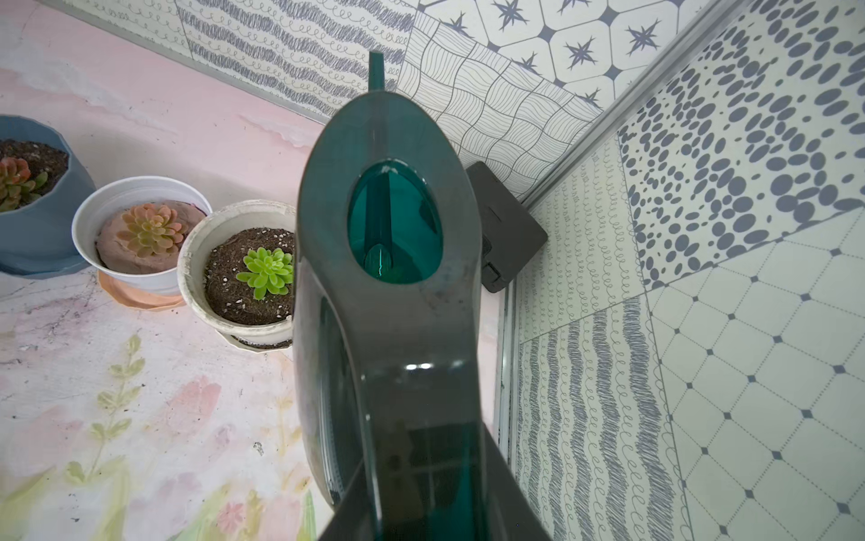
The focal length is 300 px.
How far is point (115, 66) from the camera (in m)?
0.552
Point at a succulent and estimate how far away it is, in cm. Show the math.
Location: (271, 269)
Opposite edges: (264, 248), (264, 295)
Apparent size = 295 - 248 = 47 px
Real size ~ 5.6 cm
Distance from the camera = focal length * real size / apparent size = 300 * 5.6 / 47 = 35.7 cm
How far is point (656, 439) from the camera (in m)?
0.352
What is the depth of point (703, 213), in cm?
37.6
